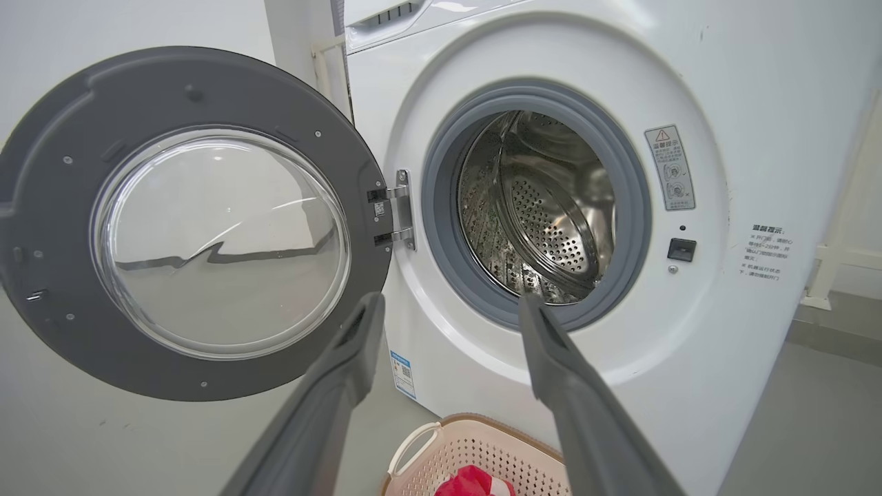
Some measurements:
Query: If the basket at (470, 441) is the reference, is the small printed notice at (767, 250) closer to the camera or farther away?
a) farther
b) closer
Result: b
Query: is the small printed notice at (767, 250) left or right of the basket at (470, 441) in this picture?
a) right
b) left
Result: a
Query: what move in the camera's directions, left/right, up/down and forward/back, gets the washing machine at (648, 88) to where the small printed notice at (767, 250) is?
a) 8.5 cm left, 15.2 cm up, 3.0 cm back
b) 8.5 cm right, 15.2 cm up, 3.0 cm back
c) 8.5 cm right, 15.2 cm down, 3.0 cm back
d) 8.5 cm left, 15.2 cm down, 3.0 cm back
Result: c
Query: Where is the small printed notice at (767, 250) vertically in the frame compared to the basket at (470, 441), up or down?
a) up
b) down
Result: a
